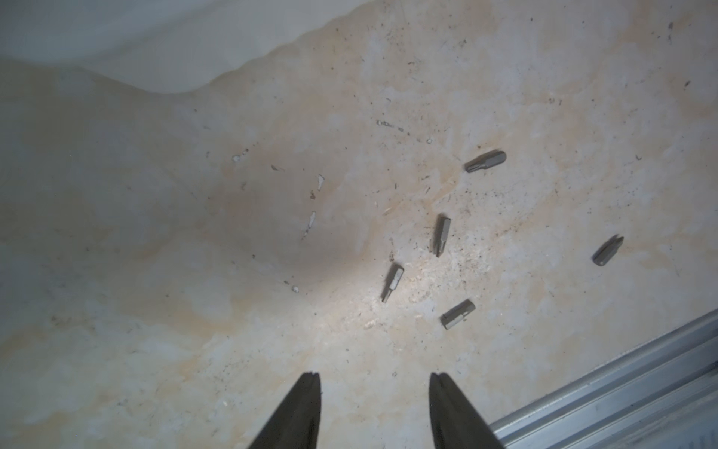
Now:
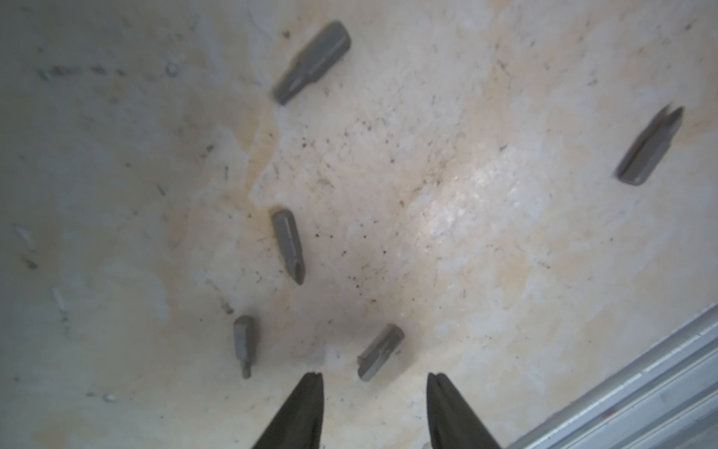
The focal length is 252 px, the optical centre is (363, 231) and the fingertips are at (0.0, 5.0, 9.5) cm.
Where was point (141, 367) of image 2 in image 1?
[326, 275]
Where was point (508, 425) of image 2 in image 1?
[507, 400]
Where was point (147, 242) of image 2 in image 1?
[374, 207]
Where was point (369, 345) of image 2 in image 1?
[451, 309]
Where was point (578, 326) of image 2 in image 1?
[560, 339]
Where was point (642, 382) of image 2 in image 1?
[586, 392]
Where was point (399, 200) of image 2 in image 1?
[496, 233]
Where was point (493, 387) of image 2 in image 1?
[507, 365]
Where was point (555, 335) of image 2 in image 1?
[547, 341]
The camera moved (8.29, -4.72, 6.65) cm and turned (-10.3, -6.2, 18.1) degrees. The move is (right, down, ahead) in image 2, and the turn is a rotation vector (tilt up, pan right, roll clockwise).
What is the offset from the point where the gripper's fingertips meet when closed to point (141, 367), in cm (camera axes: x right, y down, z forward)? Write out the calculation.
Same point in image 1: (326, 275)
Lens distortion: small
With the camera's turn undone = (326, 275) rotated by (10.3, 6.2, -18.1) degrees = (362, 235)
Shift in x = 362 - 141 = 221 px
Pixels from centre = 362 - 363 = -1 px
Depth = (focal length * move right - pixels from centre * move ahead) / shift = (252 * 8.29 - (-1) * 6.65) / 221 = (2089.08 - (-6.65)) / 221 = 2095.73 / 221 = 9.5 cm
Right of the camera ≈ -8.4 cm
Down from the camera ≈ 4.8 cm
Offset = (right, down, depth) - fingertips = (-8.4, 4.8, 9.5) - (0.0, 5.0, 9.5) = (-8.4, -0.2, 0.0) cm
Between the fingers? no
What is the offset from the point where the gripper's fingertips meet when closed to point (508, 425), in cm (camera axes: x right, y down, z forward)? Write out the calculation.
Same point in image 1: (507, 400)
Lens distortion: small
With the camera's turn undone = (507, 400) rotated by (10.3, 6.2, -18.1) degrees = (571, 297)
Shift in y = 297 - 425 = -128 px
Pixels from centre = 297 - 231 = 66 px
Depth = (focal length * move down - pixels from centre * move ahead) / shift = (252 * (-4.72) - 66 * 6.65) / (-128) = (-1189.44 - 438.9) / (-128) = -1628.34 / (-128) = 12.7 cm
Right of the camera ≈ 7.3 cm
Down from the camera ≈ 9.2 cm
Offset = (right, down, depth) - fingertips = (7.3, 9.2, 12.7) - (0.0, 5.0, 9.5) = (7.3, 4.2, 3.2) cm
Between the fingers? no
